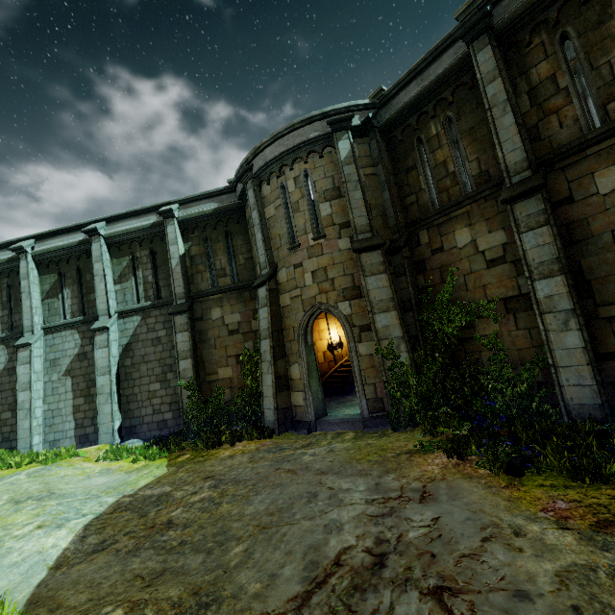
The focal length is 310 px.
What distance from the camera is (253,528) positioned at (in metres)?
4.75

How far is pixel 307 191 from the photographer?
35.3 feet

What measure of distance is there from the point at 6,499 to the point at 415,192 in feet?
44.8

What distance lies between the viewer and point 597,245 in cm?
652

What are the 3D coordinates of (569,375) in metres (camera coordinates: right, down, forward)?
(5.49, 1.42, 6.45)

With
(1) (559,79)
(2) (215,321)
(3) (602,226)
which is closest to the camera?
(3) (602,226)

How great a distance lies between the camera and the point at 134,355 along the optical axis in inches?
530

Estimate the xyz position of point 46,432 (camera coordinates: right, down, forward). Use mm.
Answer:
(-11235, 5400, 13242)

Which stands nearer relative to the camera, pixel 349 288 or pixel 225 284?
pixel 349 288

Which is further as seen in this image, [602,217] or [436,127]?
[436,127]

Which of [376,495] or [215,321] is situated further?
[215,321]

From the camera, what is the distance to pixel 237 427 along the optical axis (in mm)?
11359

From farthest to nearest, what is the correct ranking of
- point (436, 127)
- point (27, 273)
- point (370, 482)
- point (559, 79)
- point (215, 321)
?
point (27, 273) > point (215, 321) > point (436, 127) > point (559, 79) > point (370, 482)

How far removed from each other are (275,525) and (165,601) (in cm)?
172

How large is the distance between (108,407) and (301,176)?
39.2 feet

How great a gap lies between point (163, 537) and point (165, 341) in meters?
9.58

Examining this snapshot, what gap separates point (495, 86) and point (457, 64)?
144 cm

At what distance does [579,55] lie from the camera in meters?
6.68

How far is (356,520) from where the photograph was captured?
4418 mm

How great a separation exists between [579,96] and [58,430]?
67.1 ft

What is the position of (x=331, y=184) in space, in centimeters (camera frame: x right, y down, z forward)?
(81, -423, 1053)

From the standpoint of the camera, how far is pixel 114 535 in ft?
16.7

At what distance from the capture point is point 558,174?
7059mm
